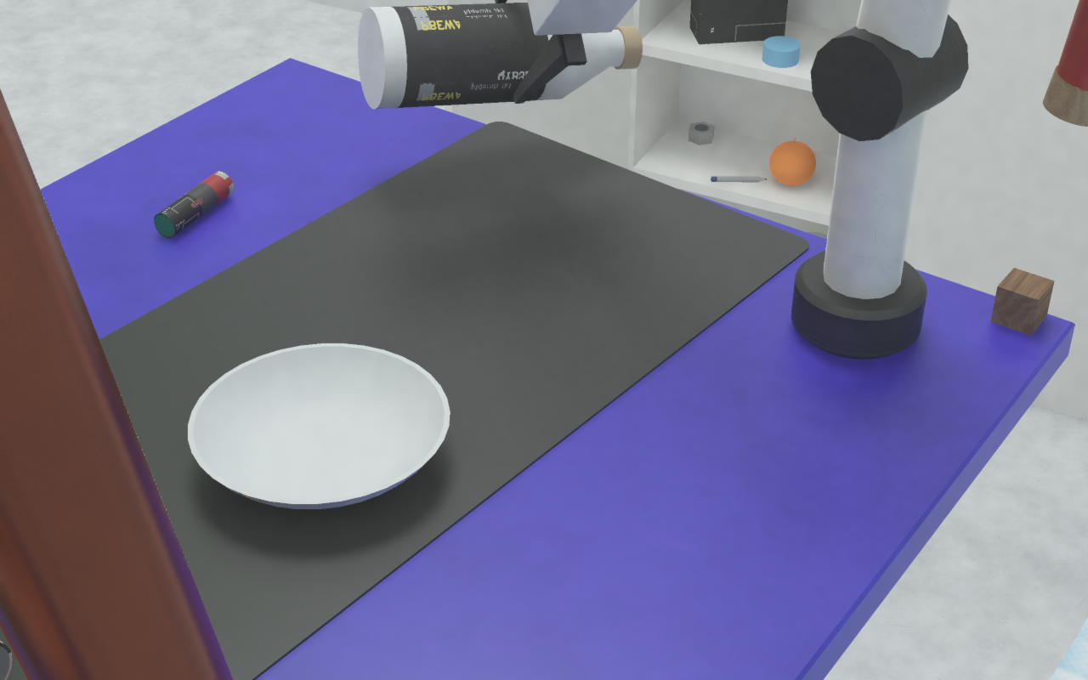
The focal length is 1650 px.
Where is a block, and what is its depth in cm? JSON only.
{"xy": [1022, 301], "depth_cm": 100.2}
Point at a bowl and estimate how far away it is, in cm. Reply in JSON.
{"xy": [319, 425], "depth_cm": 92.6}
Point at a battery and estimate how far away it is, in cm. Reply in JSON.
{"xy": [193, 204], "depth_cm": 110.6}
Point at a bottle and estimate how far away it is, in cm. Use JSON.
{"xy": [471, 54], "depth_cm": 109.7}
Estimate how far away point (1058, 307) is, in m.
2.372
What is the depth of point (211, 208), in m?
1.126
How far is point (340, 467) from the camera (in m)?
0.896
